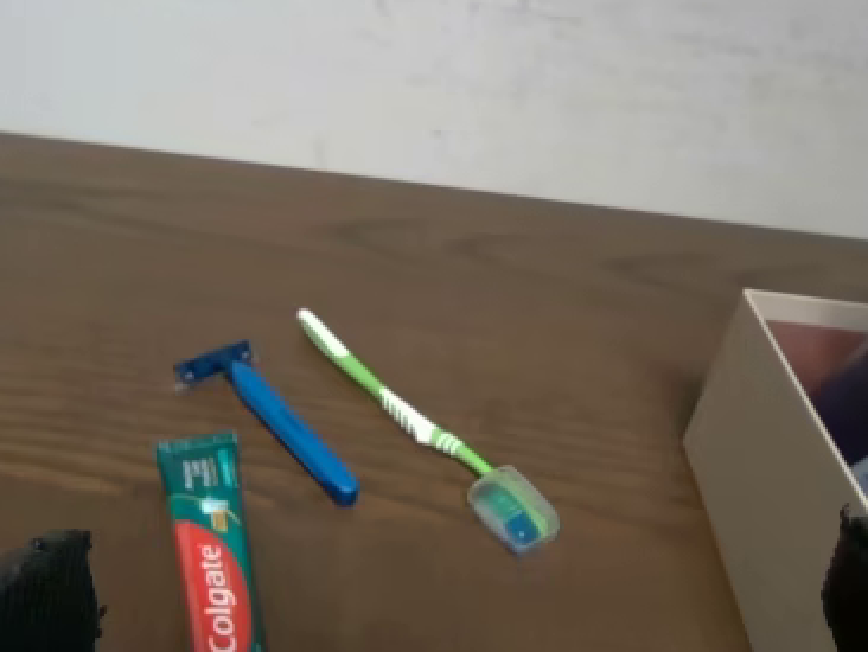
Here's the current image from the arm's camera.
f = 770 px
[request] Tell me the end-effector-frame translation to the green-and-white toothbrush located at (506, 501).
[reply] Move the gripper 2.4 cm right, 14.7 cm down and 17.9 cm forward.
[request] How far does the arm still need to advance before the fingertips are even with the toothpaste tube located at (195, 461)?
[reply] 18.5 cm along the approach axis.
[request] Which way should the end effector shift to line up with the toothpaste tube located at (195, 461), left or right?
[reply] That's left.
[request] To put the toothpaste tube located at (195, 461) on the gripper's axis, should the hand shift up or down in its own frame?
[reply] In the gripper's frame, the vertical direction toward the toothpaste tube located at (195, 461) is down.
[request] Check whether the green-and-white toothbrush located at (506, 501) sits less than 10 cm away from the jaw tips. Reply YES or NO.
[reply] NO
